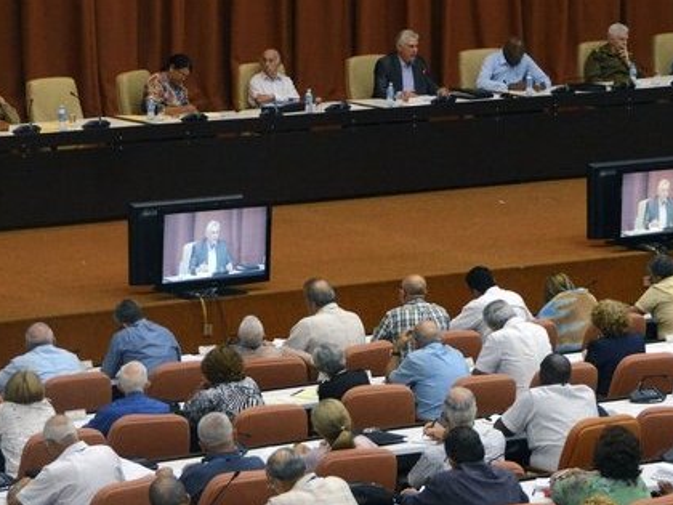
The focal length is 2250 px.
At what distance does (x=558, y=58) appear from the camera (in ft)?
64.9

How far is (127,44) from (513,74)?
315 centimetres

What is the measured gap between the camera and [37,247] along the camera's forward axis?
14.0 m

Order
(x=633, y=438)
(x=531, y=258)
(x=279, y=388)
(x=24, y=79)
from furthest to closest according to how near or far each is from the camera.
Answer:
1. (x=24, y=79)
2. (x=531, y=258)
3. (x=279, y=388)
4. (x=633, y=438)

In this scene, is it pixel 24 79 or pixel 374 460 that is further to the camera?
pixel 24 79

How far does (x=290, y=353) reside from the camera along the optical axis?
11.0 metres

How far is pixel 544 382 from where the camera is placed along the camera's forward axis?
946cm

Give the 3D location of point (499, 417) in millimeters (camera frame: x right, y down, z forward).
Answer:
(696, 706, 9681)

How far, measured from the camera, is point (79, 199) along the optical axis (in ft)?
48.0

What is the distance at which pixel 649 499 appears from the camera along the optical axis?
7771 mm

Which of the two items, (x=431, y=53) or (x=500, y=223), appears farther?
(x=431, y=53)

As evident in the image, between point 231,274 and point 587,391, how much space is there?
3975 millimetres

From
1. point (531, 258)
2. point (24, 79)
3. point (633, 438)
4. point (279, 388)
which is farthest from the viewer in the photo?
point (24, 79)

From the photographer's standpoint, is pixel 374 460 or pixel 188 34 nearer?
pixel 374 460

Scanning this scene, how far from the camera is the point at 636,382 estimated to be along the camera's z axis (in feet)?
34.2

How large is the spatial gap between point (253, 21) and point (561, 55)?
9.96 feet

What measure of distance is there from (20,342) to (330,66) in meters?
7.05

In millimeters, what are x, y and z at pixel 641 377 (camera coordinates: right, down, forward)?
(1408, 576, 10439)

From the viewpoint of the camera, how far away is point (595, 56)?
56.2 ft

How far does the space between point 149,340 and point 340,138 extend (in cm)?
472

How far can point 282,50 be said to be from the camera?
18539 mm

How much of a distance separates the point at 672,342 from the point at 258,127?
421 cm

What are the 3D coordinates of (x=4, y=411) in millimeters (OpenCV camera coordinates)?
(-1349, 644, 9146)
